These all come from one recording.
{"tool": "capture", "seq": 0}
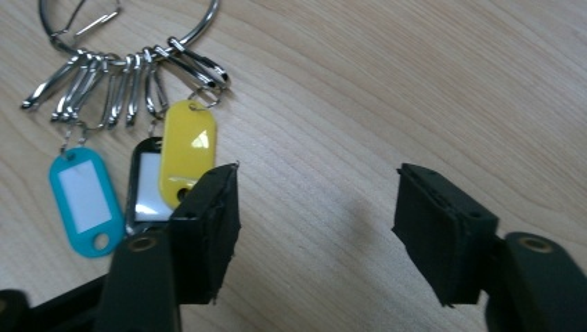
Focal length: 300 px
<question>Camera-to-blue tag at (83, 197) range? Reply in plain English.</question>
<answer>The image puts the blue tag at (83, 197) at a depth of 12.1 centimetres.</answer>
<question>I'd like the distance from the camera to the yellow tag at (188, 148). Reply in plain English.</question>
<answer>Seen from the camera, the yellow tag at (188, 148) lies at a depth of 12.6 centimetres.</answer>
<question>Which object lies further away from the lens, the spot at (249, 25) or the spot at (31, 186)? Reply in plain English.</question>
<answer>Checking the spot at (249, 25) against the spot at (31, 186), the farther from the camera turns out to be the spot at (249, 25).</answer>
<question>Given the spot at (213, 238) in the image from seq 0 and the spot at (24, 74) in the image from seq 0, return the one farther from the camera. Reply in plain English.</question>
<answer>Of the spot at (213, 238) in the image from seq 0 and the spot at (24, 74) in the image from seq 0, the more remote from the camera is the spot at (24, 74) in the image from seq 0.</answer>
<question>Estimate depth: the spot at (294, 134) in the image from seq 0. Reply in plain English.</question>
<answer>From the lens, the spot at (294, 134) in the image from seq 0 is about 13.8 centimetres away.</answer>
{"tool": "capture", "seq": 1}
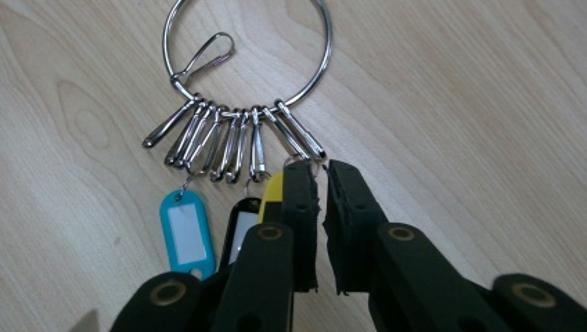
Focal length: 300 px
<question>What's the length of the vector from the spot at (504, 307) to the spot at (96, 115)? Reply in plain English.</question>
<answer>The 3D distance between the spot at (504, 307) and the spot at (96, 115) comes to 17.9 centimetres.</answer>
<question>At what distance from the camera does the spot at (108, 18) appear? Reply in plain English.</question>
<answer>The camera sees the spot at (108, 18) at a depth of 15.9 centimetres.</answer>
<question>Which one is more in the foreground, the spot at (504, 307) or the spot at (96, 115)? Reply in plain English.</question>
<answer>Out of the spot at (504, 307) and the spot at (96, 115), closest to the camera is the spot at (504, 307).</answer>
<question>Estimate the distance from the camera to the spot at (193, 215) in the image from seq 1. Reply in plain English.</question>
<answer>The distance between the lens and the spot at (193, 215) in the image from seq 1 is 14.7 centimetres.</answer>
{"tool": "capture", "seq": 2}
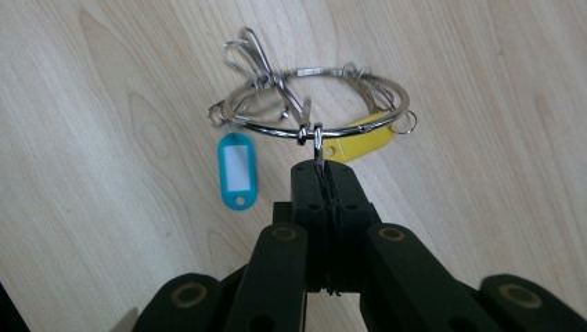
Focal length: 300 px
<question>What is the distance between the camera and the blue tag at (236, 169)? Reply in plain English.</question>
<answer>In camera coordinates, the blue tag at (236, 169) has a depth of 17.8 centimetres.</answer>
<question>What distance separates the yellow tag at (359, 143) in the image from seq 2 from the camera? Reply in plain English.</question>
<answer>Looking through the camera, the yellow tag at (359, 143) in the image from seq 2 is about 18.4 centimetres away.</answer>
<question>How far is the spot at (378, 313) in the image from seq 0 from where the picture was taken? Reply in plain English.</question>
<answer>The spot at (378, 313) in the image from seq 0 has a depth from the camera of 11.9 centimetres.</answer>
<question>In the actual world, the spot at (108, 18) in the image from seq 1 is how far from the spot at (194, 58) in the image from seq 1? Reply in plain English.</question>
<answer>The vector from the spot at (108, 18) in the image from seq 1 to the spot at (194, 58) in the image from seq 1 has a length of 5.4 centimetres.</answer>
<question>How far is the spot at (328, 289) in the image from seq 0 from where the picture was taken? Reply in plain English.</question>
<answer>The image puts the spot at (328, 289) in the image from seq 0 at a depth of 12.1 centimetres.</answer>
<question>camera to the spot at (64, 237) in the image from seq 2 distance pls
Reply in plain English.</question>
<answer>The spot at (64, 237) in the image from seq 2 appears at a camera distance of 18.5 centimetres.</answer>
